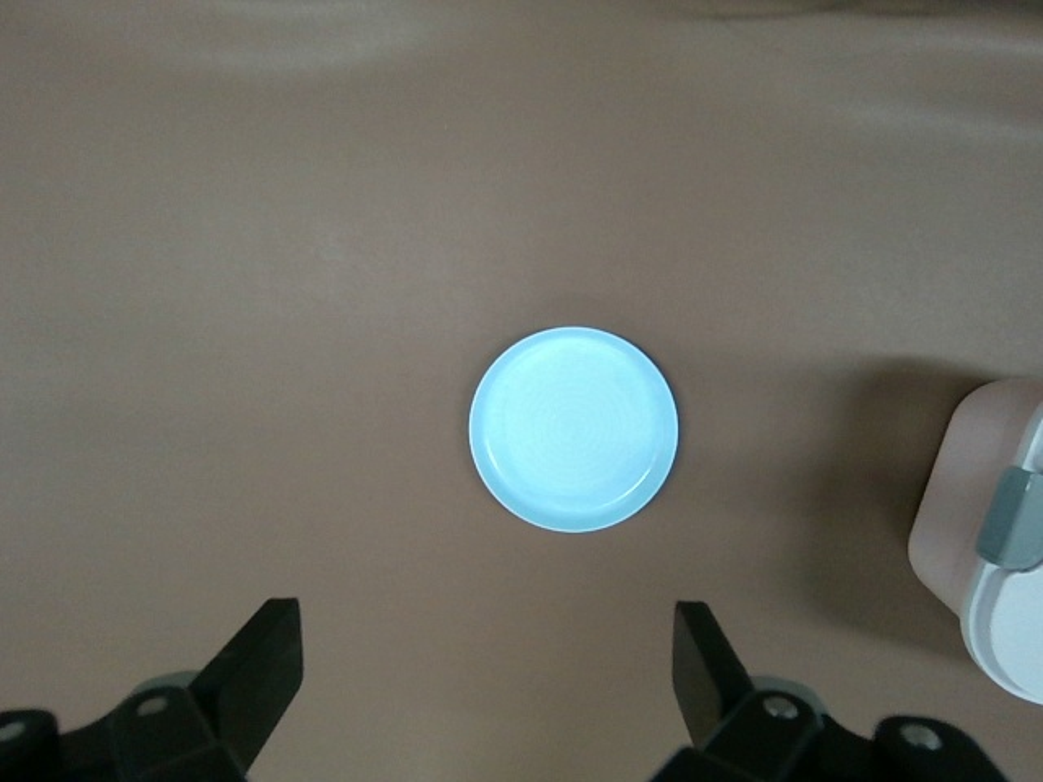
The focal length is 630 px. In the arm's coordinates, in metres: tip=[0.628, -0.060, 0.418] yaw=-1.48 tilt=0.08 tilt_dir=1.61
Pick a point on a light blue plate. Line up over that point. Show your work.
Light blue plate: at (574, 411)
Going straight down, the gripper lands at: (554, 427)
Error right in the image ≈ 0.018 m
Error up in the image ≈ 0.015 m
Image right, in the arm's axes = (cos(yaw), sin(yaw)) = (cos(-1.48), sin(-1.48)) = (0.091, -0.996)
Image up, in the arm's axes = (-sin(yaw), cos(yaw)) = (0.996, 0.091)
Move = error right · image right + error up · image up = 0.018 · (0.091, -0.996) + 0.015 · (0.996, 0.091) = (0.017, -0.017) m
New position = tip + move = (0.628, -0.060) + (0.017, -0.017) = (0.645, -0.077) m
Length of the move = √(0.017² + (-0.017)²) = 0.024 m
Lined up already (within 0.02 m)? 0.024 ≥ 0.02, so no
